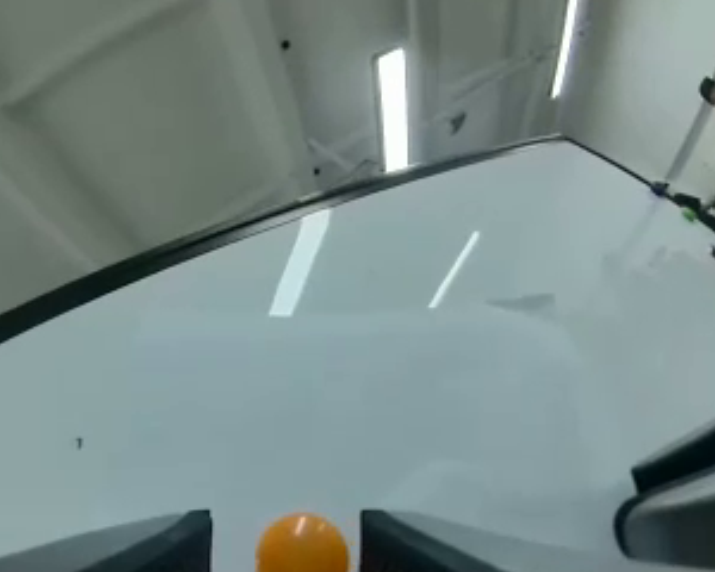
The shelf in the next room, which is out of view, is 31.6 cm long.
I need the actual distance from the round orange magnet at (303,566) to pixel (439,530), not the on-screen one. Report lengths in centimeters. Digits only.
5.7

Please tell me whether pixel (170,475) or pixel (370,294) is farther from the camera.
pixel (370,294)

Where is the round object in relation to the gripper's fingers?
The round object is between the two gripper fingers at the bottom of the picture.

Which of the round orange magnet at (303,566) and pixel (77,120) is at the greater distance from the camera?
pixel (77,120)

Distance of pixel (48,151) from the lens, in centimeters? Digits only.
162.9

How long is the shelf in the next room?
The shelf in the next room is 31.6 cm long.

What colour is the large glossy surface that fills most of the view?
White

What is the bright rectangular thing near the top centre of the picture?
A ceiling light

